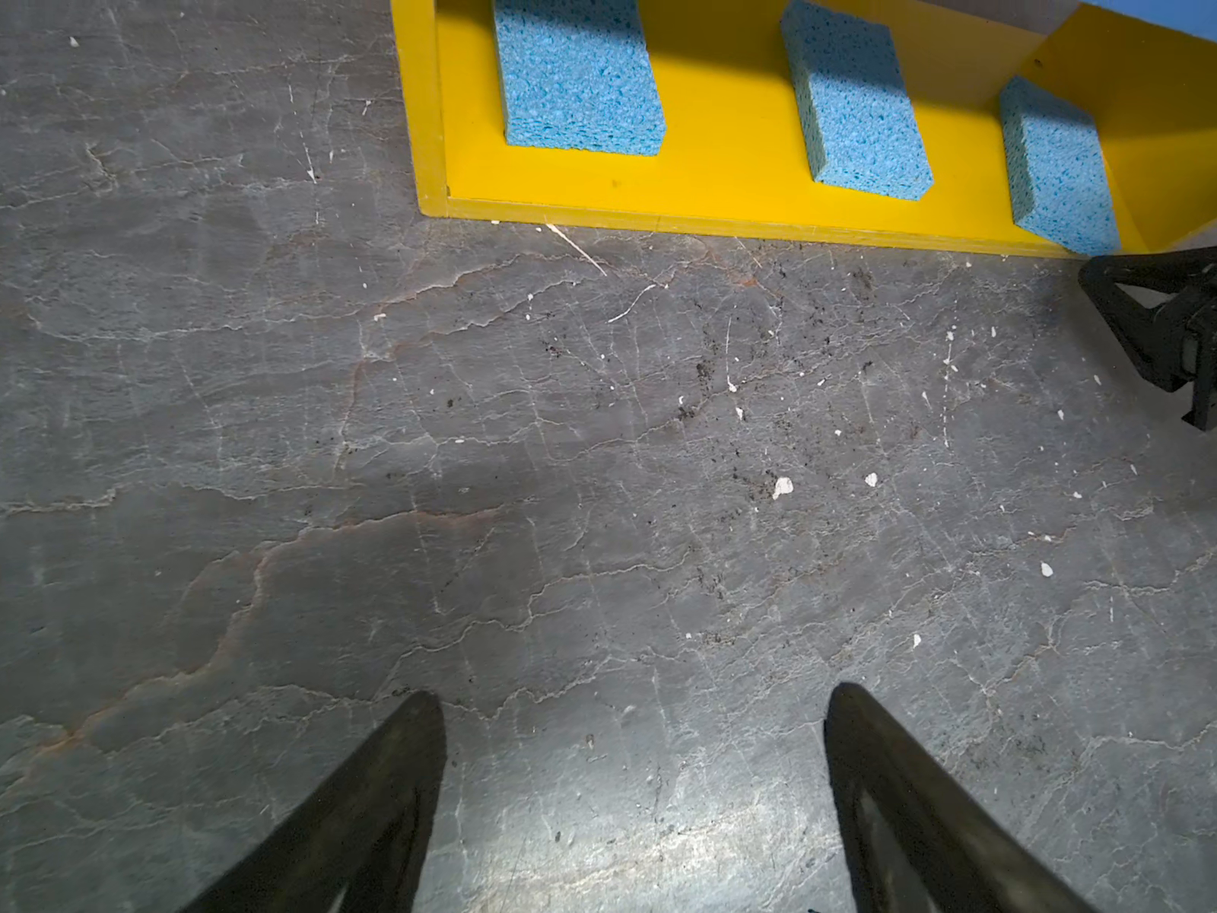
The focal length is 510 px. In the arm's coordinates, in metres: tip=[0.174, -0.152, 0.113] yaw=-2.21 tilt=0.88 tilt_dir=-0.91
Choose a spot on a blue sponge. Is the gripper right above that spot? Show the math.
Blue sponge: pixel (580, 93)
Spot straight below the gripper: (554, 687)
Error right in the picture: about -0.005 m (measured parallel to the ground, though from here the point appears right of the landing spot)
Error up in the picture: about 0.240 m
Picture right, in the arm's axes = (cos(yaw), sin(yaw)) = (cos(-2.21), sin(-2.21)) = (-0.597, -0.803)
Picture up, in the arm's axes = (-sin(yaw), cos(yaw)) = (0.803, -0.597)
Move = error right * picture right + error up * picture up = -0.005 * (-0.597, -0.803) + 0.240 * (0.803, -0.597) = (0.196, -0.139) m
New position = tip + move = (0.174, -0.152) + (0.196, -0.139) = (0.370, -0.291) m
Distance to move = sqrt(0.196^2 + (-0.139)^2) = 0.240 m
Lined up (within 0.02 m)? 0.240 >= 0.02, so no
